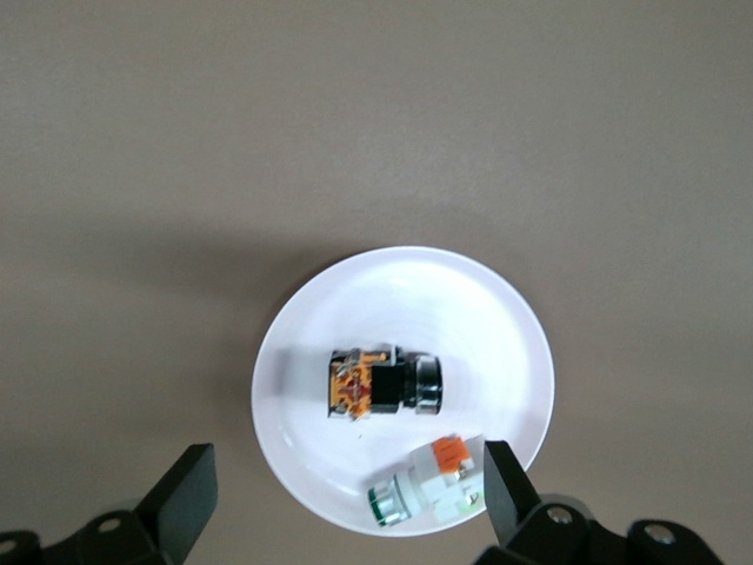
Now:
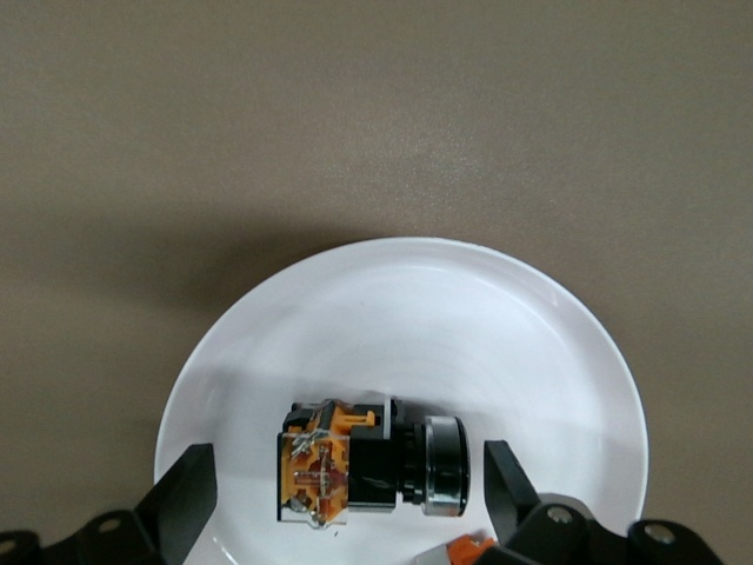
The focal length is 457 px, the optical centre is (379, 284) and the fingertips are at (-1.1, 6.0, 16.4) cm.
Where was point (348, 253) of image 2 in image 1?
[369, 256]
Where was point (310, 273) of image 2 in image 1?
[344, 269]
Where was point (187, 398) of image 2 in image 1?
[269, 348]
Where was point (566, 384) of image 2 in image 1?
[506, 339]
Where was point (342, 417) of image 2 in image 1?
[365, 356]
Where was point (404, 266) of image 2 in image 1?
[403, 264]
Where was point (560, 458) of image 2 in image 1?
[503, 386]
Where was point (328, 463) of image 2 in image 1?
[358, 381]
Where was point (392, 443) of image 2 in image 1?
[396, 369]
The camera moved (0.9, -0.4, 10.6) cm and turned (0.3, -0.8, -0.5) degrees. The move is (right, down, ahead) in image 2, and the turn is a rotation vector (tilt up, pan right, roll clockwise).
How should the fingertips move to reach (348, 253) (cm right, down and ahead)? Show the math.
Same point in image 1: (369, 256)
Lens distortion: small
With the camera's turn undone = (369, 256) rotated by (-0.3, 0.8, 0.5) degrees = (376, 258)
Parallax in x = 376 - 348 = 28 px
Pixels from centre = 376 - 379 = -3 px
Depth = (focal length * move right - pixels from centre * move ahead) / parallax = (457 * 0.9 - (-3) * 10.6) / 28 = (411.3 - (-31.8)) / 28 = 443.1 / 28 = 15.8 cm
Right of the camera = (x - centre x) * depth / focal length = (348 - 379) * 15.8 / 457 = -1.1 cm
Down from the camera = (y - centre y) * depth / focal length = (253 - 284) * 15.8 / 457 = -1.1 cm
Offset = (right, down, depth) - fingertips = (-1.1, -1.1, 15.8) - (-1.1, 6.0, 16.4) = (0.0, -7.1, -0.6) cm
Would closing now pinch that exact spot? no
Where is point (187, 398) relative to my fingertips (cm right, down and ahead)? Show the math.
Same point in image 1: (269, 348)
Lens distortion: small
With the camera's turn undone = (269, 348) rotated by (-0.3, 0.8, 0.5) degrees = (275, 349)
Parallax in x = 275 - 187 = 88 px
Pixels from centre = 275 - 379 = -104 px
Depth = (focal length * move right - pixels from centre * move ahead) / parallax = (457 * 0.9 - (-104) * 10.6) / 88 = (411.3 - (-1102.4)) / 88 = 1513.7 / 88 = 17.2 cm
Right of the camera = (x - centre x) * depth / focal length = (187 - 379) * 17.2 / 457 = -7.2 cm
Down from the camera = (y - centre y) * depth / focal length = (398 - 284) * 17.2 / 457 = 4.3 cm
Offset = (right, down, depth) - fingertips = (-7.2, 4.3, 17.2) - (-1.1, 6.0, 16.4) = (-6.1, -1.7, 0.8) cm
Would closing now pinch that exact spot? no
